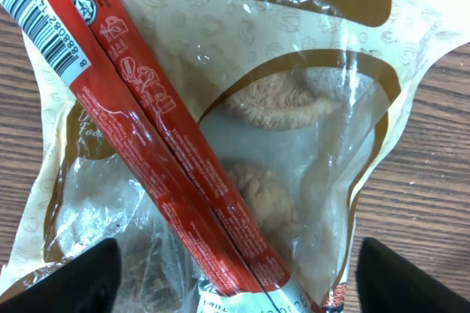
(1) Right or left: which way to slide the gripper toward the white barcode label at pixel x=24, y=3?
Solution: Should be left.
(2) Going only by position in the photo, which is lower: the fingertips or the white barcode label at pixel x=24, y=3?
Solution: The fingertips are lower in the photo.
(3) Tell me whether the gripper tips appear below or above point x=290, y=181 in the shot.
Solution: In the shot, the gripper tips are below point x=290, y=181.
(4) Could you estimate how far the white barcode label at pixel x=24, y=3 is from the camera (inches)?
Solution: That's 2.6 in.
